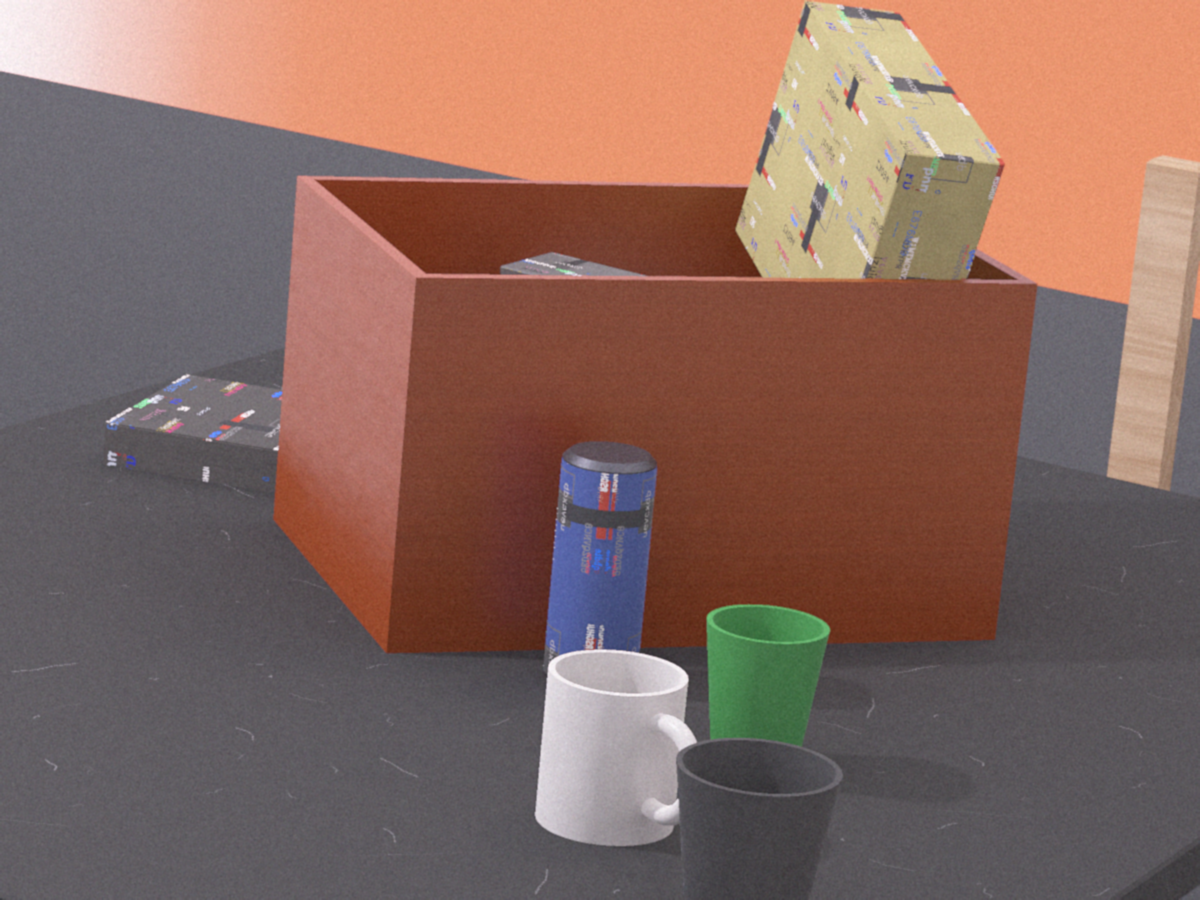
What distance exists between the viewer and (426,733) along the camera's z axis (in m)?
2.178

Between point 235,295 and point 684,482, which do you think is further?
point 235,295

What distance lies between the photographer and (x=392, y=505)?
229.0cm

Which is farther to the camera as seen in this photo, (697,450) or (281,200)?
(281,200)

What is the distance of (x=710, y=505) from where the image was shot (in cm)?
234.3

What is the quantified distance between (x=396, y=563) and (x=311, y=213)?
26.9cm

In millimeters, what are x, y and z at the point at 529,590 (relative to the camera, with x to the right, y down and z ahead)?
(-40, 81, 2320)

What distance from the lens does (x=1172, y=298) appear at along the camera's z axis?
12.420 ft

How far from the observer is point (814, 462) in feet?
7.731

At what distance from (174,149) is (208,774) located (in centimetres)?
568.7

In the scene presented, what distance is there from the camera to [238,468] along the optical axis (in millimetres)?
2599

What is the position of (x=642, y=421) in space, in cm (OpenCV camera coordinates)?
(2.4, -1.6, 231.4)

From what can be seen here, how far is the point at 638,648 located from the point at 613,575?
5.4 centimetres

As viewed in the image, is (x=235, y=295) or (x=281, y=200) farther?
(x=281, y=200)

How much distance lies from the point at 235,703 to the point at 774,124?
54.4 centimetres

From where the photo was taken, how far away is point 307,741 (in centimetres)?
214.9

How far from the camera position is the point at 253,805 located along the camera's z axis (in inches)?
80.71
